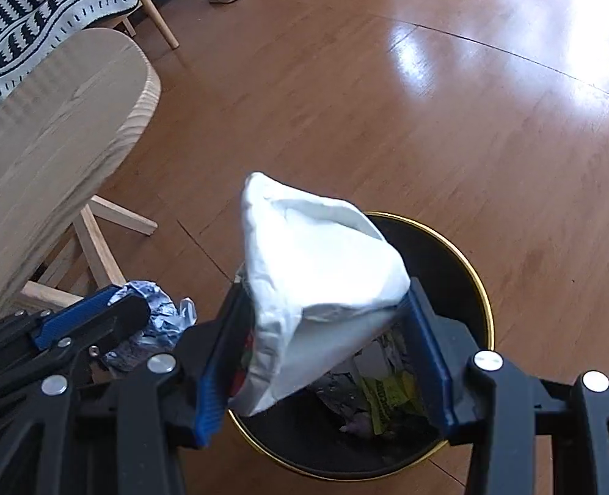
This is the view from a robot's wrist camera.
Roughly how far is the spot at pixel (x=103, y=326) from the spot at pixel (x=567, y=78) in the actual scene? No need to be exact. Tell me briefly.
Just about 0.91 metres.
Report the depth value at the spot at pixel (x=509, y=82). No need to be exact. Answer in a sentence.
It's roughly 0.67 metres from the lens.
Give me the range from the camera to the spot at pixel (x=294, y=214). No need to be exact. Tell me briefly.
About 0.11 metres.
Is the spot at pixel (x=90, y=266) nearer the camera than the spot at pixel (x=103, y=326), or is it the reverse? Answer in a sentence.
The spot at pixel (x=103, y=326) is the nearer one.
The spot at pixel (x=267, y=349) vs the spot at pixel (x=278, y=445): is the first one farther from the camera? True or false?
false
